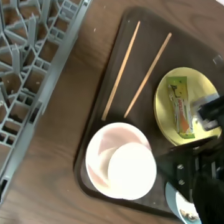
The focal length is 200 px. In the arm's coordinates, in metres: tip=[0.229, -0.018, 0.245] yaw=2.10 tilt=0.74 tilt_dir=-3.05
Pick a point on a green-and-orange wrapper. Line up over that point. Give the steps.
Green-and-orange wrapper: at (182, 107)
Spot straight below the gripper: (37, 161)
Gap right in the image ≈ 0.285 m
Gap up in the image ≈ 0.109 m
Image right, in the arm's axes = (cos(yaw), sin(yaw)) = (cos(2.10), sin(2.10)) = (-0.505, 0.863)
Image up, in the arm's axes = (-sin(yaw), cos(yaw)) = (-0.863, -0.505)
Move = gap right × image right + gap up × image up = 0.285 × (-0.505, 0.863) + 0.109 × (-0.863, -0.505) = (-0.238, 0.191) m
Goal = tip + move = (0.229, -0.018) + (-0.238, 0.191) = (-0.009, 0.173) m
Length of the move = √((-0.238)² + 0.191²) = 0.305 m
Lined up already (within 0.02 m)? 0.305 ≥ 0.02, so no
